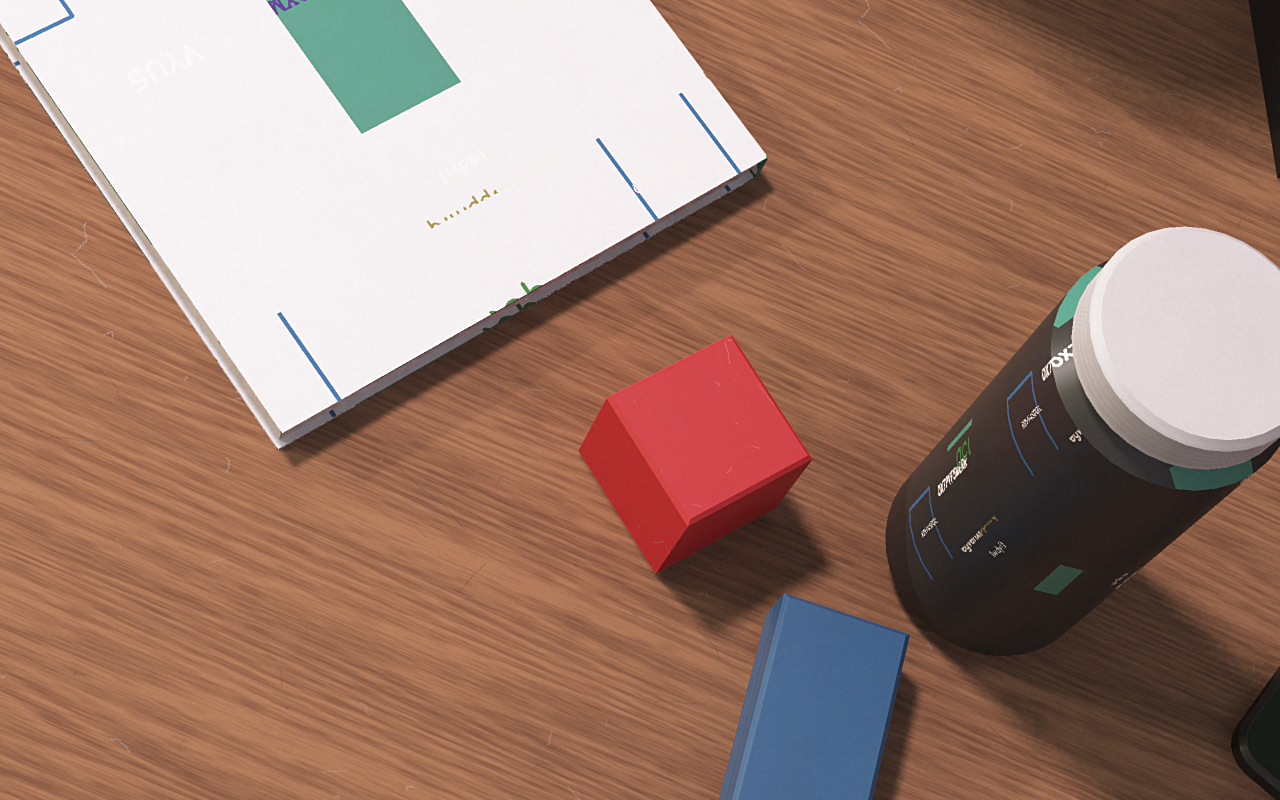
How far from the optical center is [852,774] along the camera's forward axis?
26.89 inches

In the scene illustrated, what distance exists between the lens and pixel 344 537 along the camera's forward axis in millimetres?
701

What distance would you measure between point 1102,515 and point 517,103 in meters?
0.22

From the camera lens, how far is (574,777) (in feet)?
2.26

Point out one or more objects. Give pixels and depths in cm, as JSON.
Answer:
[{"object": "jar", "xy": [1095, 443], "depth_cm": 60.6}]

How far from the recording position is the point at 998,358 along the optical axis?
76.4cm

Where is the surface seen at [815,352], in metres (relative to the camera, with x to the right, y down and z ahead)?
(0.049, -0.013, 0.752)

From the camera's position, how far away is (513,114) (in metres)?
0.75

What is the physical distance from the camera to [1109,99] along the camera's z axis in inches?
31.76

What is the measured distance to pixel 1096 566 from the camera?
65.5 cm

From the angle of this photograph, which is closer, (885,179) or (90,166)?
(90,166)

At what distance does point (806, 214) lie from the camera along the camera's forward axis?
2.521 ft

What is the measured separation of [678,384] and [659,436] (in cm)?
1.6

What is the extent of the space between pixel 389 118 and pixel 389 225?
0.03m

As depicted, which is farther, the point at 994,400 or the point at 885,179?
the point at 885,179

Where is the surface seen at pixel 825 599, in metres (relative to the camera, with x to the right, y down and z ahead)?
(0.050, 0.054, 0.724)

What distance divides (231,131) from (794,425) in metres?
0.17
